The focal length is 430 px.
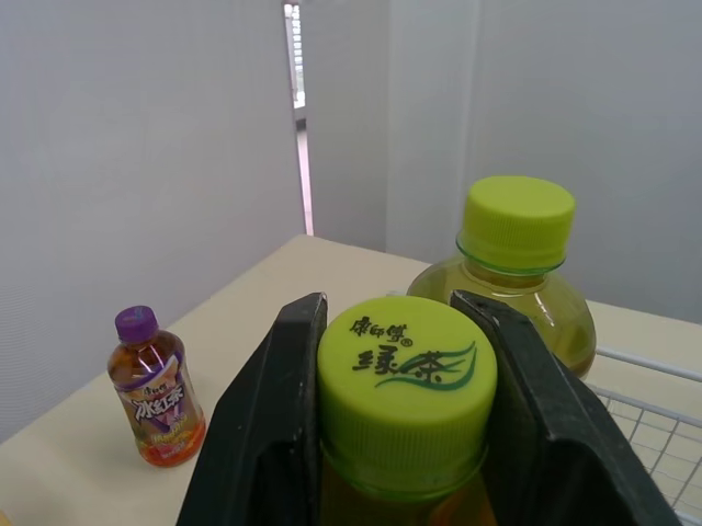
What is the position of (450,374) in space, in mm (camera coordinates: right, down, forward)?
(15, 17, 68)

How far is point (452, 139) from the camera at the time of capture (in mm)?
800

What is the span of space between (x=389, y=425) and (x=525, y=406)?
19 mm

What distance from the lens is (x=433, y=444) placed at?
6.3 centimetres

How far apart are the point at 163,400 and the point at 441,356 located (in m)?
0.347

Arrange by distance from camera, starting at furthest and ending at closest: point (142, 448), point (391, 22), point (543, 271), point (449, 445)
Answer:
point (391, 22), point (142, 448), point (543, 271), point (449, 445)

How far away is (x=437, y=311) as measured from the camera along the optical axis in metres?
0.080

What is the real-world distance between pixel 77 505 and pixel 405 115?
0.744 meters

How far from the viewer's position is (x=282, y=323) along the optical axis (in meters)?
0.077

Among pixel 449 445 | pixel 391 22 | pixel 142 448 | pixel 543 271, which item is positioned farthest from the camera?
pixel 391 22

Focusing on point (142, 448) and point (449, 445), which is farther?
point (142, 448)

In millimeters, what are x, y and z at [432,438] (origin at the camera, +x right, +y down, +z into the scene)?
(12, 25, 62)

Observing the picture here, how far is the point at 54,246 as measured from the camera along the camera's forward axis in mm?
490

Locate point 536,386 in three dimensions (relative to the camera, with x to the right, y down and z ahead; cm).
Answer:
(2.7, 1.8, 6.3)

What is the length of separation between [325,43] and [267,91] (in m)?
0.187

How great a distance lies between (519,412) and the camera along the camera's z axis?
0.204 ft

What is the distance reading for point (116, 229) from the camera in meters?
0.553

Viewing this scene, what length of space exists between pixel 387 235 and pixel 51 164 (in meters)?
0.629

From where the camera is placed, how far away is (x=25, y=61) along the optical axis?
1.445 feet

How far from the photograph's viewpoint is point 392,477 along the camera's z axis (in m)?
0.066

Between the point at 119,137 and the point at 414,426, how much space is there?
588mm

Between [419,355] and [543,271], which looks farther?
[543,271]

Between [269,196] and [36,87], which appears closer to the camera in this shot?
[36,87]
